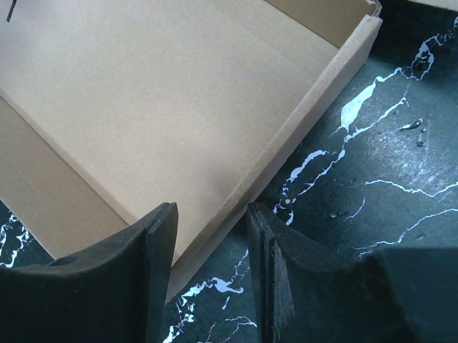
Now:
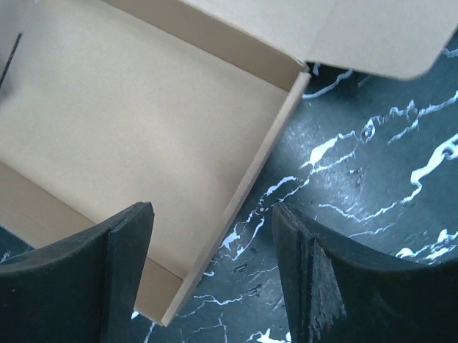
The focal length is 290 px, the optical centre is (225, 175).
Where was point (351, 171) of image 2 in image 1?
[406, 127]
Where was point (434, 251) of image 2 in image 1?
out of view
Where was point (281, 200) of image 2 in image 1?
[310, 185]
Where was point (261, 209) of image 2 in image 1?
[287, 201]
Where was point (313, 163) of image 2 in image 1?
[347, 127]
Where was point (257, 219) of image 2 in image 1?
[284, 215]
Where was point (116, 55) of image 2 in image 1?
[90, 51]
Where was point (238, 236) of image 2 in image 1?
hidden
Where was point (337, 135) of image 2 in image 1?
[376, 80]
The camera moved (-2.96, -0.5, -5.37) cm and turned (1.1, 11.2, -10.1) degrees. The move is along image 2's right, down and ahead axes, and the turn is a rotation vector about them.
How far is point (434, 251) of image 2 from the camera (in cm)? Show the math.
In image 1: out of view, so can't triangulate
Estimated depth ≈ 20.9 cm
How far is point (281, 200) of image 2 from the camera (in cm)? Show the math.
In image 1: (310, 185)
Lens distortion: small
With the camera's turn undone = (310, 185) rotated by (-1.1, -11.2, 10.1) degrees = (248, 199)
Disparity in x = 248 − 281 = -33 px
Pixels from centre = 248 − 225 = 23 px
Depth = (focal length × move right − pixels from centre × move ahead) ÷ disparity = (290 × (-2.96) − 23 × (-5.37)) ÷ (-33) = (-858.4 − (-123.51)) ÷ (-33) = -734.89 ÷ (-33) = 22.3 cm
